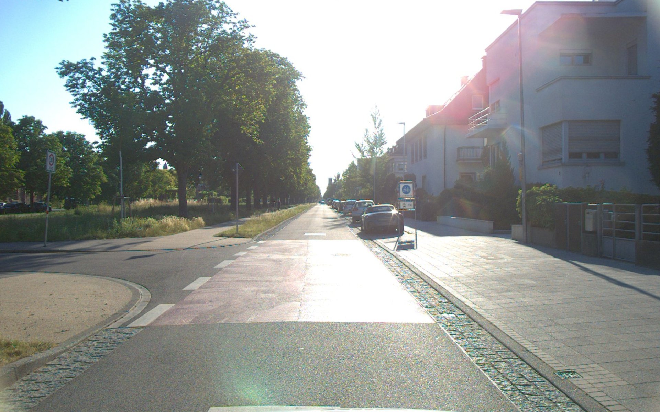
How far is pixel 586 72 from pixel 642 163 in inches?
190

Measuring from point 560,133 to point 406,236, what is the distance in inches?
292

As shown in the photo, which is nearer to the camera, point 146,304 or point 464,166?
point 146,304

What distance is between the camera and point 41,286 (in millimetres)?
10168

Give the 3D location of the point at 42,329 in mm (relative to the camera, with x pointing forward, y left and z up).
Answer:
(6726, 3555, -1470)

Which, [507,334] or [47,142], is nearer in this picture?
[507,334]

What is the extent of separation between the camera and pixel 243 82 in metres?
36.3

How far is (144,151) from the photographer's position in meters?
32.1

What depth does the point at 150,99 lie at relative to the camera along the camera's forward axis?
36.0m

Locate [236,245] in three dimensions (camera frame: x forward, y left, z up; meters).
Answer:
(20.07, 3.57, -1.49)

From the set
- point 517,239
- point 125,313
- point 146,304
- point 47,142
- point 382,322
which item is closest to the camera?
point 382,322

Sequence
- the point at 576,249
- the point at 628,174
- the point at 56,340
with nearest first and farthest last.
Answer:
1. the point at 56,340
2. the point at 576,249
3. the point at 628,174

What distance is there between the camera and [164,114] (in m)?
31.1

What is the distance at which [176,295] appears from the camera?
9438 mm

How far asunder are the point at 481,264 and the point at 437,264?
1.00m

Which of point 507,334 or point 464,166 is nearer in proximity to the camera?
point 507,334

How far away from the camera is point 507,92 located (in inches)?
1123

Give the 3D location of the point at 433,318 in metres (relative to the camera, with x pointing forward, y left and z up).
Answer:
(7.47, -1.33, -1.48)

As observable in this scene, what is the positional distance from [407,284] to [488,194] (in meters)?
17.7

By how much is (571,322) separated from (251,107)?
27.7 metres

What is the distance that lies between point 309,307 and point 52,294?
456 centimetres

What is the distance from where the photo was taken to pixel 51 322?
7194 mm

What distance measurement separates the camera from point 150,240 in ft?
69.1
